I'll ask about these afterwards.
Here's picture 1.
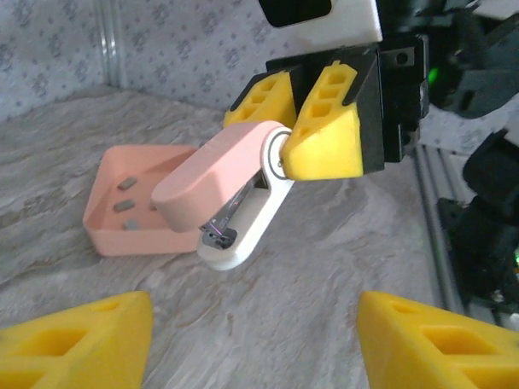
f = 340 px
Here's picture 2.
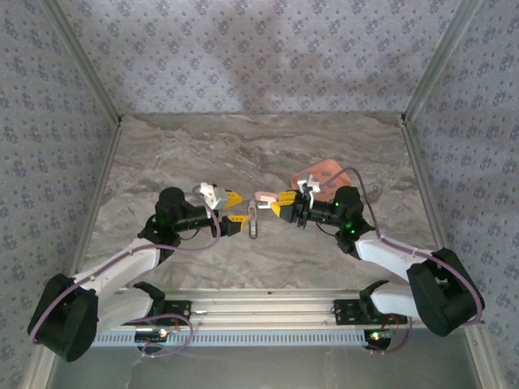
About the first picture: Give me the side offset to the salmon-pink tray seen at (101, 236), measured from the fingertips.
left: 15.5 cm

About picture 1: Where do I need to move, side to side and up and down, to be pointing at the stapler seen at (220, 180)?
left: 1.3 cm, up: 2.0 cm

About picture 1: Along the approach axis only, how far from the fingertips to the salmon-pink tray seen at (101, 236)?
about 21.3 cm

